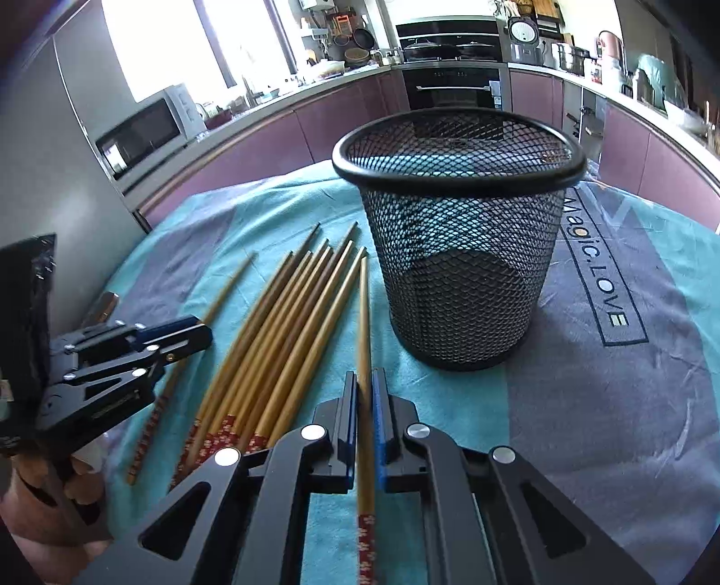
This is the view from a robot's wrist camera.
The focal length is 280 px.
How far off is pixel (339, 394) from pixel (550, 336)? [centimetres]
11.3
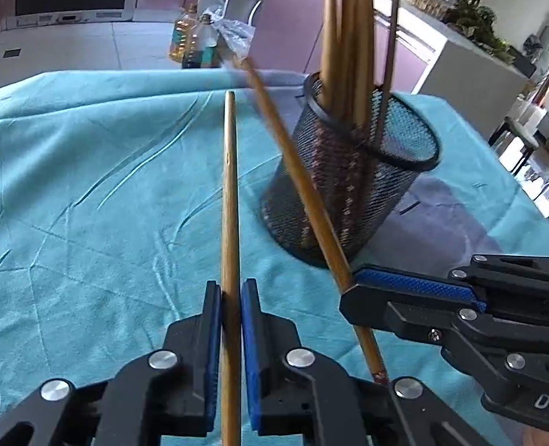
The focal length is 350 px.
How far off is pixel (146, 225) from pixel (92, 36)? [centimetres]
205.3
